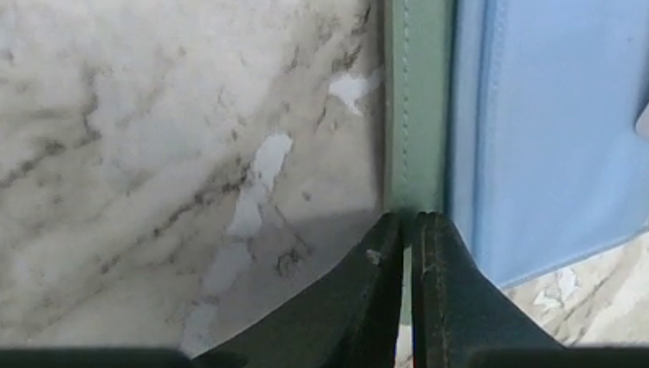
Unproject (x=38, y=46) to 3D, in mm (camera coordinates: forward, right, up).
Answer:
(111, -41, 20)

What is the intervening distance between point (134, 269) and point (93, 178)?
0.066 feet

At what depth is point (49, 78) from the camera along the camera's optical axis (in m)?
0.113

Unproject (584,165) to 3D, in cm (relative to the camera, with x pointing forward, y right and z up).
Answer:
(15.8, 6.1, 0.4)

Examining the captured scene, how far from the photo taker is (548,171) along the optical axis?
15.4 centimetres

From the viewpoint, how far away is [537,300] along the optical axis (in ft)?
0.616

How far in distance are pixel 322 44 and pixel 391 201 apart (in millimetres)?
37

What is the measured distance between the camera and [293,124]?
0.133 metres

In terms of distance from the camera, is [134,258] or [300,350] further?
[134,258]

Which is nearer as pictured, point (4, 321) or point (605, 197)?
point (4, 321)

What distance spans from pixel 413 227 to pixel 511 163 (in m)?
0.025

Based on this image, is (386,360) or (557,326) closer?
(386,360)

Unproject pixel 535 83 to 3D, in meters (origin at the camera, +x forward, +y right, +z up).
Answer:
(0.141, 0.044, 0.021)

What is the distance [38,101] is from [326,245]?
0.201 feet

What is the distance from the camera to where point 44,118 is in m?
0.116

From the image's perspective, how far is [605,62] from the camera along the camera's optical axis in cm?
14.5

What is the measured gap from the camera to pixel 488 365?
1.33 inches

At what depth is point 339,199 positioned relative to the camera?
145 mm

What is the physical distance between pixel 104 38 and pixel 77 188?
26 mm

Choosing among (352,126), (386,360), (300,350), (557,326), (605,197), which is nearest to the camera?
(300,350)

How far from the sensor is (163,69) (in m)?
0.119

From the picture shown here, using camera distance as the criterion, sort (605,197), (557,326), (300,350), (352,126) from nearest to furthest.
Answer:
(300,350)
(352,126)
(605,197)
(557,326)

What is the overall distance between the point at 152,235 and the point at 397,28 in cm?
5.8
